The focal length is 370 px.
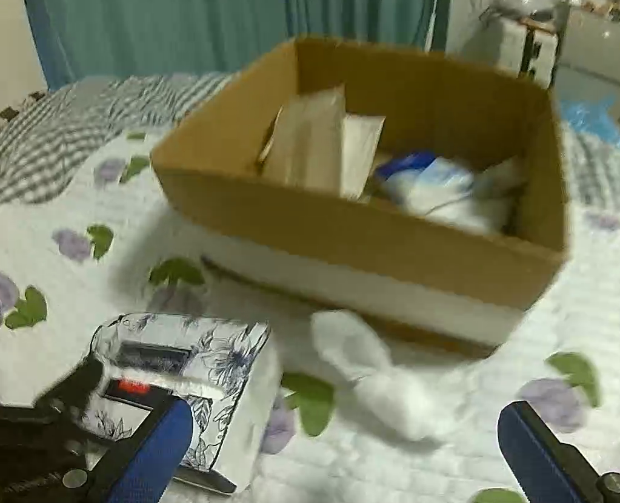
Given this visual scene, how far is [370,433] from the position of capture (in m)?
0.183

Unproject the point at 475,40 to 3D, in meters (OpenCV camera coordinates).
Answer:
(0.839, -1.162, 1.633)

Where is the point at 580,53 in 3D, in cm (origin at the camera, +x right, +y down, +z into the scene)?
(113.5, -92.0, 114.5)

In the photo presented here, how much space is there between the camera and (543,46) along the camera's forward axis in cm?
119.3

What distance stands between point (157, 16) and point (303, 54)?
1165 millimetres

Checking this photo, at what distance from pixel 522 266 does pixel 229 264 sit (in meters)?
0.170

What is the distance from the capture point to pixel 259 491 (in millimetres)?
159

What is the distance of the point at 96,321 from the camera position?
0.256 metres

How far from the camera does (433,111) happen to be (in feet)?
0.947

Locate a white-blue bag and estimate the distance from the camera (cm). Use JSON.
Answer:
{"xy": [439, 184], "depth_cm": 24.6}

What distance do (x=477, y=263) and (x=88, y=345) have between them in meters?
0.265

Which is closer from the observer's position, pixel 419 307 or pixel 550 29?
pixel 419 307

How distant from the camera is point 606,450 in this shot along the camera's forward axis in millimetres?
148

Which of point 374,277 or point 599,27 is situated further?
point 599,27

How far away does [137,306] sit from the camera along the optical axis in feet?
0.869

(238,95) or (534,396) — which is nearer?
(534,396)

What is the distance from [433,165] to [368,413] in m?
0.179

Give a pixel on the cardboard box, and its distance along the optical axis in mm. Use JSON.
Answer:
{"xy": [378, 244], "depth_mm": 164}

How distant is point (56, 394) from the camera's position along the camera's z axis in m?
0.141
